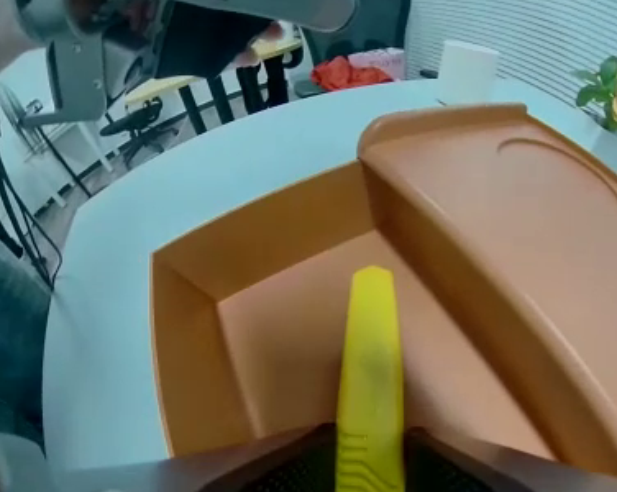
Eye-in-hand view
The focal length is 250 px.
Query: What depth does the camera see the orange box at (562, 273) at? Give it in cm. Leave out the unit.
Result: 5.7
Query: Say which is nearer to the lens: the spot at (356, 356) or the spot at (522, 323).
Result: spot at (522, 323)
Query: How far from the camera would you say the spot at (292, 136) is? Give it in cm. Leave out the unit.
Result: 30.3
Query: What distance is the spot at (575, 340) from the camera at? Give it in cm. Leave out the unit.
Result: 4.2
